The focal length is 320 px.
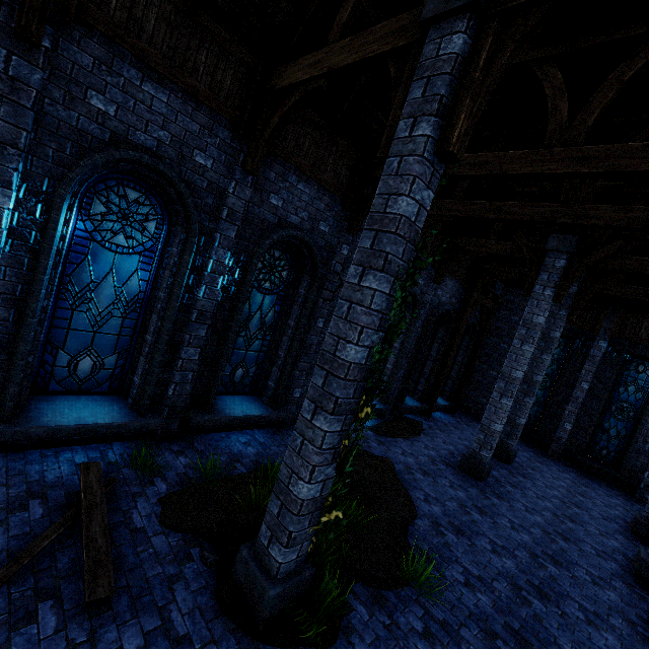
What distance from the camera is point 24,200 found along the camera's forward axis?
13.5 ft

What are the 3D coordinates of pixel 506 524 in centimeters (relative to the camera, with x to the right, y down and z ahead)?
(418, 460, 745)

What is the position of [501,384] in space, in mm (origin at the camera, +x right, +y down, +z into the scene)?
(5108, 1742, 9367)

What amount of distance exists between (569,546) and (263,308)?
8.91 metres

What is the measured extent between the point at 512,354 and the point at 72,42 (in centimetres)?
1092

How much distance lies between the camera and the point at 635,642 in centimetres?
518

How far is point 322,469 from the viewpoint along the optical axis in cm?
356

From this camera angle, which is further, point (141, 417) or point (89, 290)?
point (141, 417)

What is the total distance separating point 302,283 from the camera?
769 centimetres

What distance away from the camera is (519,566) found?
241 inches

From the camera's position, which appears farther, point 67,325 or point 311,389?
point 67,325

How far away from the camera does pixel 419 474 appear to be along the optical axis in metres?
8.52

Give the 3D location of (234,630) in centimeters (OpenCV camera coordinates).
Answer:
(-95, 324, 344)

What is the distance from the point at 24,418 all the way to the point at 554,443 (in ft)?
59.5

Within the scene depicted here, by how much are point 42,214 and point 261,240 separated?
3.30m

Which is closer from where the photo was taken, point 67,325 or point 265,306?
point 67,325

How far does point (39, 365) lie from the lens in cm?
503

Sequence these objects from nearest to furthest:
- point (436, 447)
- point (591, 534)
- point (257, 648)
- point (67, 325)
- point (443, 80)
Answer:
point (443, 80) < point (257, 648) < point (67, 325) < point (591, 534) < point (436, 447)

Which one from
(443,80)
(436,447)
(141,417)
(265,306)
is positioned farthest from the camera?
(436,447)

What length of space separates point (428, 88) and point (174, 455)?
665 cm

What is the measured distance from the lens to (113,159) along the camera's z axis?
439 centimetres

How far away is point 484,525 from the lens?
7.09 m

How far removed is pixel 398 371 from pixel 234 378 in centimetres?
603
